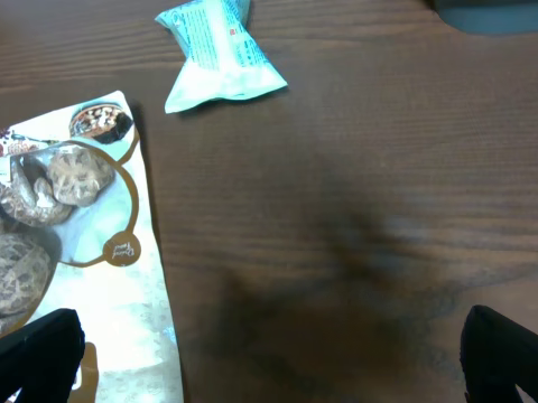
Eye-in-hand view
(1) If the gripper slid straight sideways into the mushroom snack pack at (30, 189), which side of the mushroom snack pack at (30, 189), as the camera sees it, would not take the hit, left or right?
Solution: left
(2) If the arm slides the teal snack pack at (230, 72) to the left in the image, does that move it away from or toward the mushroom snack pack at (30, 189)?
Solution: toward
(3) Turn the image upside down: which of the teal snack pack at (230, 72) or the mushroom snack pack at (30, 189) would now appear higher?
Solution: the mushroom snack pack
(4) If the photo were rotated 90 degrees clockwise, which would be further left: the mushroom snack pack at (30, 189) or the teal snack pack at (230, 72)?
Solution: the mushroom snack pack
